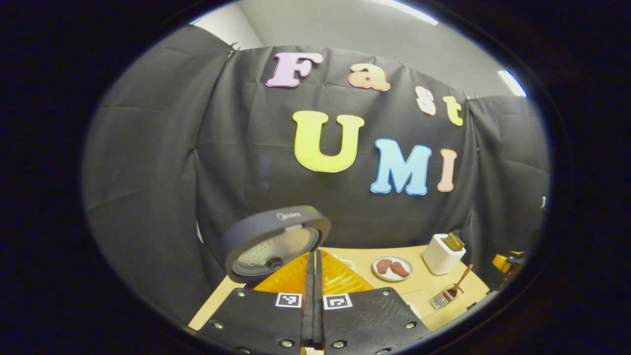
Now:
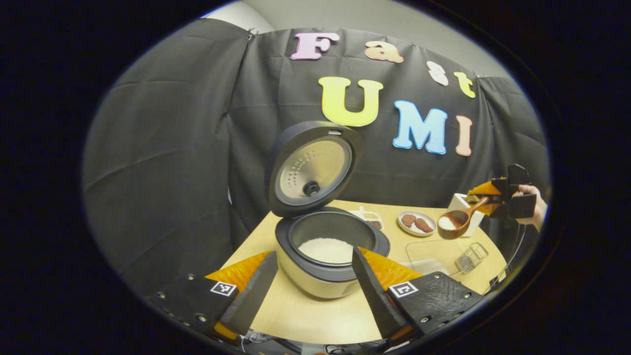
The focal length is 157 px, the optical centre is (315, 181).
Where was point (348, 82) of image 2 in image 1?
[325, 117]
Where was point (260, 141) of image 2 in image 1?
[228, 183]
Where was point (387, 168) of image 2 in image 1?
[363, 214]
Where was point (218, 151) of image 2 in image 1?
[185, 191]
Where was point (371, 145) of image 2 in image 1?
[347, 191]
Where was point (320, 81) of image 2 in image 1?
[295, 116]
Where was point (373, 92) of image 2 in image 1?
[353, 131]
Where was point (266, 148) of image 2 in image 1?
[235, 192]
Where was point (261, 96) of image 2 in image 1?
[230, 132]
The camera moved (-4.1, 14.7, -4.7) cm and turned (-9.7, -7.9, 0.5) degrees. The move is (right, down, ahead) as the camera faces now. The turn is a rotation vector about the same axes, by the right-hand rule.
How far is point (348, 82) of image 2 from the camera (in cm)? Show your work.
In image 1: (325, 117)
Lens distortion: too large to triangulate
Depth ≈ 69.7 cm
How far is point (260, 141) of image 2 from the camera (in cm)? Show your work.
In image 1: (228, 183)
Lens distortion: too large to triangulate
Depth ≈ 85.0 cm
